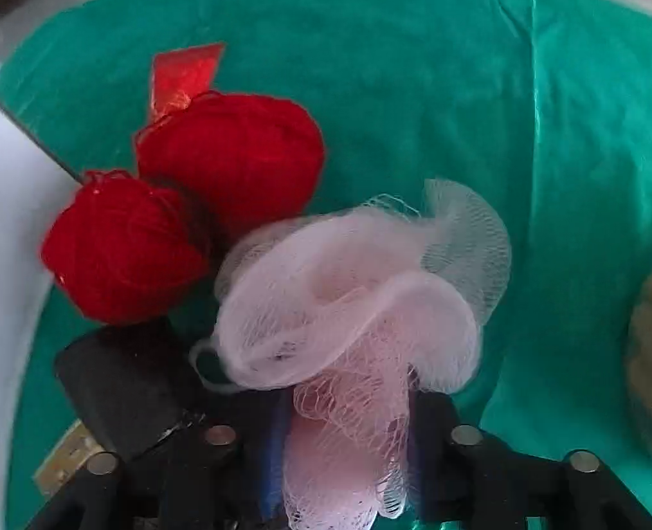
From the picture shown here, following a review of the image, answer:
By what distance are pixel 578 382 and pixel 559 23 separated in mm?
217

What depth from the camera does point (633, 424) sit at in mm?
110

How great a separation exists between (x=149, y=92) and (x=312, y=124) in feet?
0.520

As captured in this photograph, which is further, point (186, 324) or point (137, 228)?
point (186, 324)

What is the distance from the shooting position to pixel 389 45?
0.663ft

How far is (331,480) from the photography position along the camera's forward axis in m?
0.093

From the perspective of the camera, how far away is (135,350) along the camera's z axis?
0.126 metres

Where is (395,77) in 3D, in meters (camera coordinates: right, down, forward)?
(0.036, -0.099, 0.191)

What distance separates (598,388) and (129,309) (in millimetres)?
168

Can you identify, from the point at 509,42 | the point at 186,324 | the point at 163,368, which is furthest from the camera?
the point at 509,42

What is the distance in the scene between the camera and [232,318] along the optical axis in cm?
10.0

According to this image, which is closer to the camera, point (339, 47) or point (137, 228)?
point (137, 228)

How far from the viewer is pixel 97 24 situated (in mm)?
315

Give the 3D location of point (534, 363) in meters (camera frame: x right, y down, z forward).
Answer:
(0.076, 0.037, 0.129)

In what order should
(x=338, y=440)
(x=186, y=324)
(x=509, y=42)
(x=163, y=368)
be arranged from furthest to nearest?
(x=509, y=42) > (x=186, y=324) > (x=163, y=368) > (x=338, y=440)

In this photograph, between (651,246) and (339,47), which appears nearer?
(651,246)

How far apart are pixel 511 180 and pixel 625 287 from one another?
6.8 cm

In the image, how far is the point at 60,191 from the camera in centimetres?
19.0

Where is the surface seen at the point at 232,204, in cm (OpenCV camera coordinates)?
(-3.3, -2.1, 13.4)

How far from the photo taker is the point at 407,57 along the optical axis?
0.196 metres

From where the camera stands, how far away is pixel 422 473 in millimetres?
71

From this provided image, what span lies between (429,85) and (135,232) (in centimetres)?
15.7

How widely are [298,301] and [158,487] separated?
0.189ft
